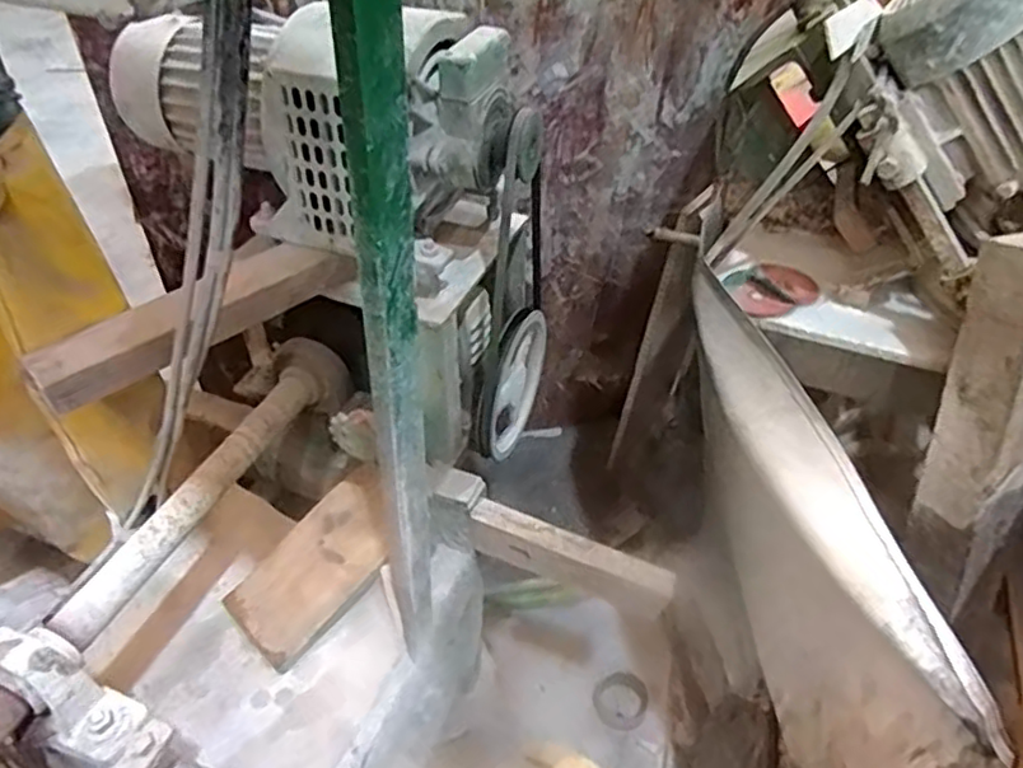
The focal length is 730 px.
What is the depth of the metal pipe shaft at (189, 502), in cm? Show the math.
Edge pixels: (331, 352), (54, 631)
Actual span ≈ 41.5 cm
Apparent span = sqrt((331 - 54)^2 + (631 - 352)^2) = 393 px
Distance from the camera = focal length * actual span / apparent span = 730 * 41.5 / 393 = 77.1 cm
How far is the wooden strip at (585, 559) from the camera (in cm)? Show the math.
Edge pixels: (471, 520), (671, 599)
Actual span ≈ 28.9 cm
Apparent span = sqrt((671 - 471)^2 + (599 - 520)^2) = 215 px
Distance from the camera = focal length * actual span / apparent span = 730 * 28.9 / 215 = 98.1 cm
